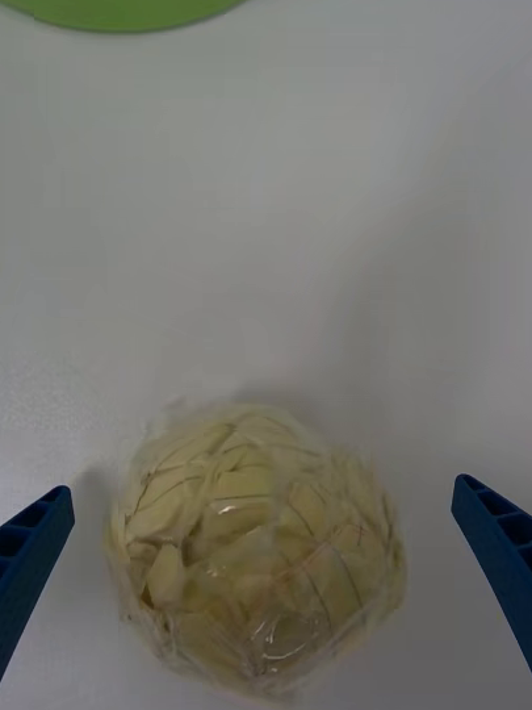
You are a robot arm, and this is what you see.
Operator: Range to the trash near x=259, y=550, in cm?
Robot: Roughly 9.8 centimetres
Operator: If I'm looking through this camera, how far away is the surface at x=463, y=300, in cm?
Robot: Roughly 17.0 centimetres
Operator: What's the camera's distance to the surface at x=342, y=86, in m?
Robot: Roughly 0.172 metres
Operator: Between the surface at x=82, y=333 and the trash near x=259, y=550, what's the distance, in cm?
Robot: Roughly 8.5 centimetres
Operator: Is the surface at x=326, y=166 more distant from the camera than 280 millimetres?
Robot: No
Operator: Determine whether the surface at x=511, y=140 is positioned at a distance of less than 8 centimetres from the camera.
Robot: No
